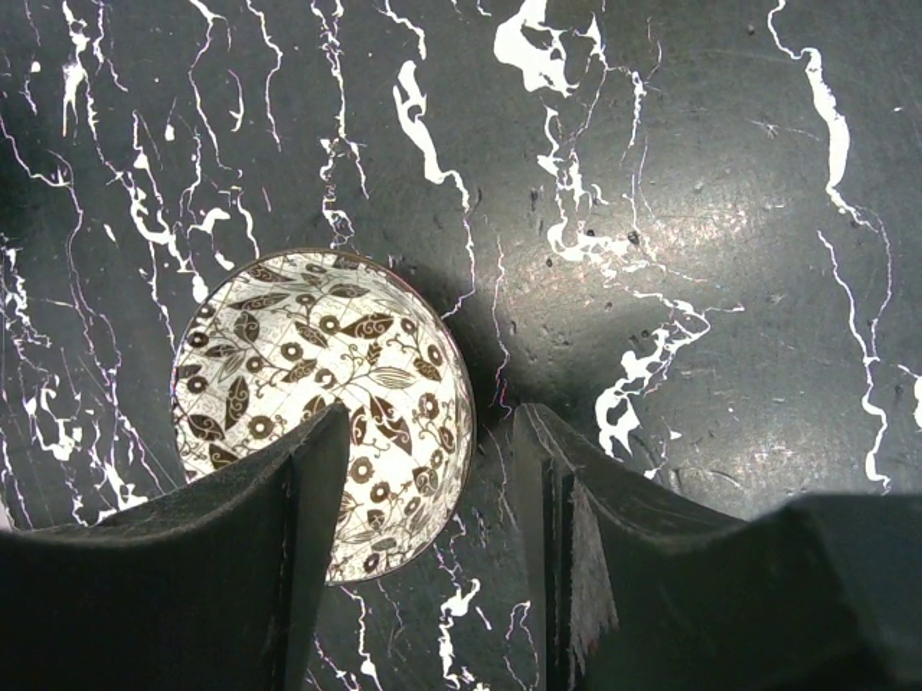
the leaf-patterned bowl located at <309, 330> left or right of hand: left
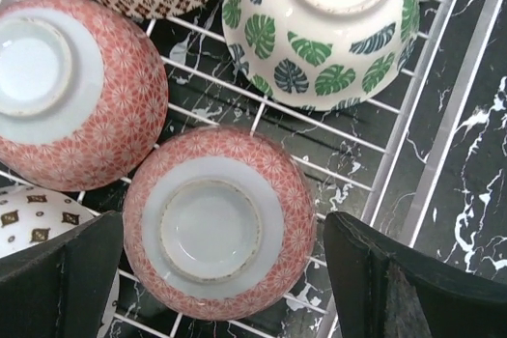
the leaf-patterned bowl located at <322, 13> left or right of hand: right
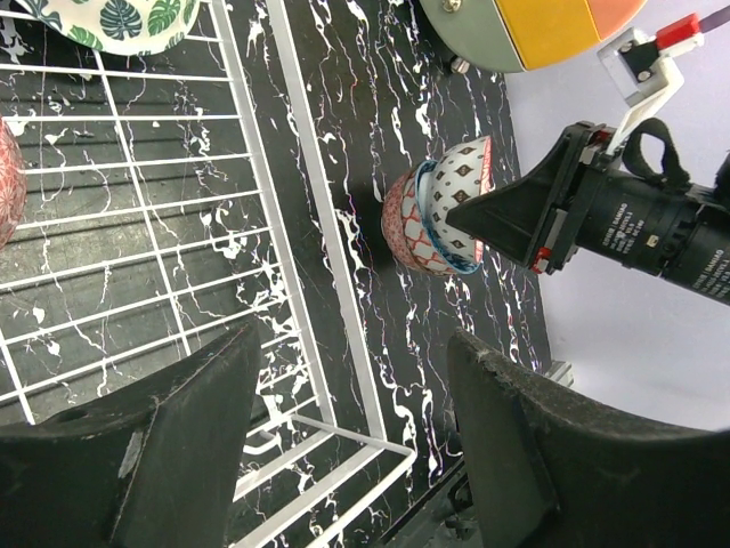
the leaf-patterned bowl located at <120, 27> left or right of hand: left
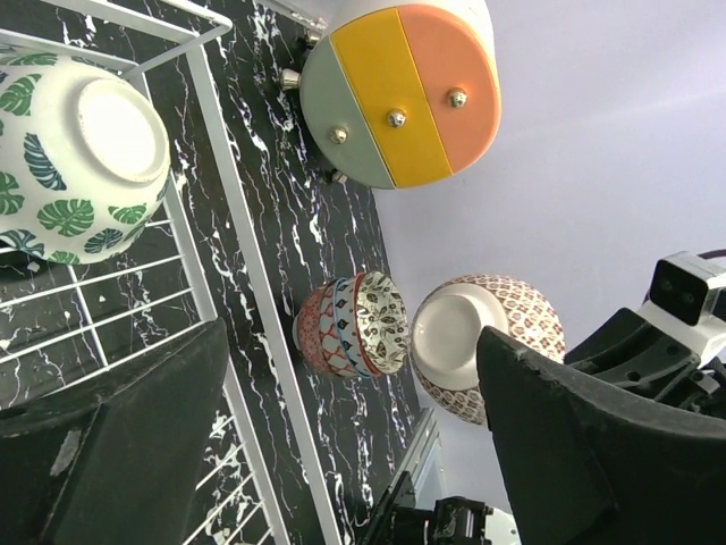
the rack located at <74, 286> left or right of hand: left
